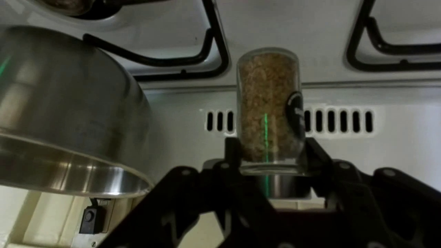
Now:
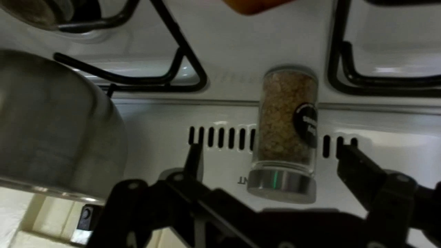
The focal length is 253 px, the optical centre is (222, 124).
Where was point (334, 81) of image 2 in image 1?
[351, 58]
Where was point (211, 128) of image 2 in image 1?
[230, 112]
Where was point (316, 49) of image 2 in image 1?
[342, 25]
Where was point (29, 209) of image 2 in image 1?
[18, 218]
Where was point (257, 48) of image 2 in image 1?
[287, 26]
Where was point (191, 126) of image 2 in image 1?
[209, 112]
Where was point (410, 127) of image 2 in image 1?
[417, 99]
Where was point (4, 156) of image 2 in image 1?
[61, 128]
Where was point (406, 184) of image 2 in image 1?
on the gripper
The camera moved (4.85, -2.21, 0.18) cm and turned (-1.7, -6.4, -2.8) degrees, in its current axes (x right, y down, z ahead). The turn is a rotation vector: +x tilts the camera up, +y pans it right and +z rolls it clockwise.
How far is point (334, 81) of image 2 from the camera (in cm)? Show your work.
Match in image 1: (351, 58)
Lens distortion: small
Corrected for the turn = (351, 58) rotated by (1.7, 6.4, 2.8) degrees = (394, 53)
Disparity in x = 394 − 334 = 60 px
Pixels from centre = 394 − 222 = 172 px
Depth = (focal length × move right − pixels from centre × move ahead) / disparity = (253 × 4.85 − 172 × 0.18) / 60 = (1227.05 − 30.96) / 60 = 1196.09 / 60 = 19.9 cm
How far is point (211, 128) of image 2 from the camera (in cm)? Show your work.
Match in image 1: (230, 112)
Lens distortion: small
Corrected for the turn = (230, 112) rotated by (1.7, 6.4, 2.8) degrees = (259, 105)
Disparity in x = 259 − 211 = 48 px
Pixels from centre = 259 − 222 = 37 px
Depth = (focal length × move right − pixels from centre × move ahead) / disparity = (253 × 4.85 − 37 × 0.18) / 48 = (1227.05 − 6.66) / 48 = 1220.39 / 48 = 25.4 cm
